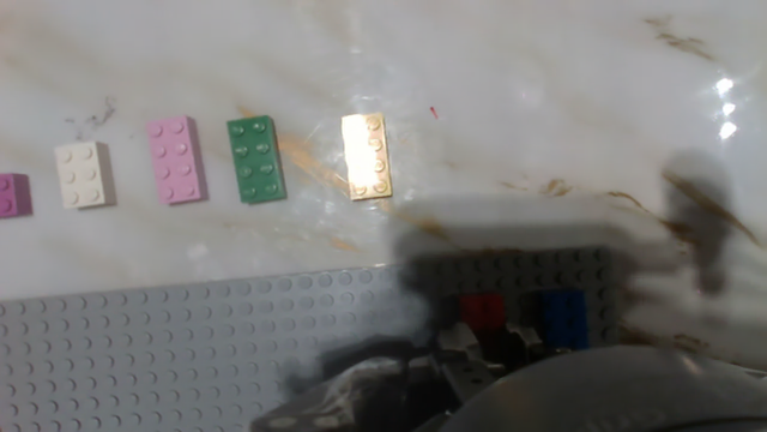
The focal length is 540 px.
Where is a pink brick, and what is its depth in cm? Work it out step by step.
Location: (174, 145)
Edge pixels: (169, 119), (184, 202)
Apparent span = √((184 - 169)² + (202 - 119)²) = 84 px
Physical span ≈ 3.2 cm
Depth = focal length · physical span / apparent span = 540 · 3.2 / 84 = 20.6 cm
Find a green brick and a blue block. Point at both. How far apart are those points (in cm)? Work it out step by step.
Green brick: pixel (252, 131), depth ≈ 20.9 cm
Blue block: pixel (563, 301), depth ≈ 21.0 cm
Difference across the image ≈ 13.7 cm
Depth difference = 21.0 - 20.9 = 0.1 cm
Total distance = √(difference across the image² + depth difference²) = √(13.7² + 0.1²) = 13.7 cm
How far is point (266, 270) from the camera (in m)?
0.22
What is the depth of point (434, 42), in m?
0.22
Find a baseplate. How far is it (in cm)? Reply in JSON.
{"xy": [169, 359], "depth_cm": 21.6}
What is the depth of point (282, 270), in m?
0.22
